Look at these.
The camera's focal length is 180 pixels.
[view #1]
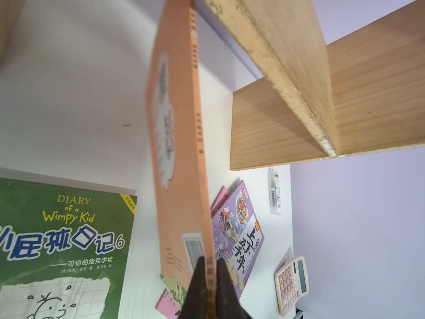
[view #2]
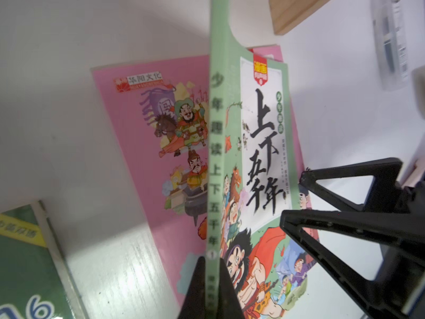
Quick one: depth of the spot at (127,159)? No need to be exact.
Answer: Somewhere near 0.12m.
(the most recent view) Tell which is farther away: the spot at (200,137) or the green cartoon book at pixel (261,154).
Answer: The green cartoon book at pixel (261,154) is the farther one.
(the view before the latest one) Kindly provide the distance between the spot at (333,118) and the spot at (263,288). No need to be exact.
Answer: About 0.43m apart.
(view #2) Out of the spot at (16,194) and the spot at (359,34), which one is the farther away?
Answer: The farther one is the spot at (359,34).
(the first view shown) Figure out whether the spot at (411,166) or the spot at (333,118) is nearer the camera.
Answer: The closer one is the spot at (333,118).
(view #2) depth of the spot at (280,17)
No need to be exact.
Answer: Looks like 0.18m.
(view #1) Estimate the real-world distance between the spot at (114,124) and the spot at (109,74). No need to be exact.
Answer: roughly 0.07m
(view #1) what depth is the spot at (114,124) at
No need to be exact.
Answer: Looks like 0.25m.
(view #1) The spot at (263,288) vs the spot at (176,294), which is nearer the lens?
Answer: The spot at (176,294).
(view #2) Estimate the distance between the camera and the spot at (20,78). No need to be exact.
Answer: Maybe 0.10m.
